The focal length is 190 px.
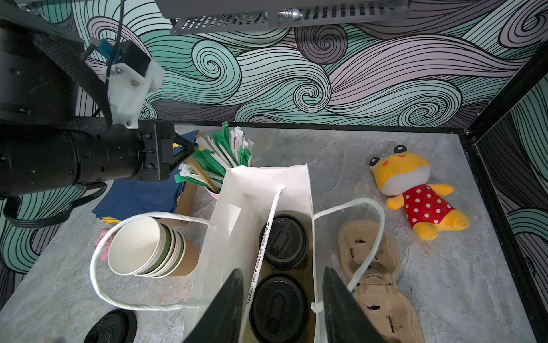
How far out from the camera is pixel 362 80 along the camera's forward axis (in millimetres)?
523

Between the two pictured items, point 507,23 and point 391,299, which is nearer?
point 391,299

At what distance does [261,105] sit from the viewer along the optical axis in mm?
644

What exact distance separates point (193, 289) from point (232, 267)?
0.068 meters

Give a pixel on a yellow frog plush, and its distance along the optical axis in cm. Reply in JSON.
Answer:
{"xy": [415, 190], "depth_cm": 41.7}

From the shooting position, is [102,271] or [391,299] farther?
[102,271]

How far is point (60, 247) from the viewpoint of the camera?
526 mm

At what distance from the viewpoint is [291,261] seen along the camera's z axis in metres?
0.315

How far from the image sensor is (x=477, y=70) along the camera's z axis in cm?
45.2

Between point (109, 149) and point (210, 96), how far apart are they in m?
0.512

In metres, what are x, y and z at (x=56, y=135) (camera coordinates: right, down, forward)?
(-0.183, -0.025, 0.156)

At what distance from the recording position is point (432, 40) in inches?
16.67

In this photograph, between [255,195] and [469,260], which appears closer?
[255,195]

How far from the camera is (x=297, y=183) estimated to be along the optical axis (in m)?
0.274

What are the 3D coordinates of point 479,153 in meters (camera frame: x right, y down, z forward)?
(0.558, -0.041, 0.542)

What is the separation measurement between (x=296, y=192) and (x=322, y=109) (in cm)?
39.2

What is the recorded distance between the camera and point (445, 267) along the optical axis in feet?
1.280

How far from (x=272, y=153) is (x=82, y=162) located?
455 millimetres

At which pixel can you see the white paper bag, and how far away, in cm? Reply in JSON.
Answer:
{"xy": [234, 208], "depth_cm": 26.9}
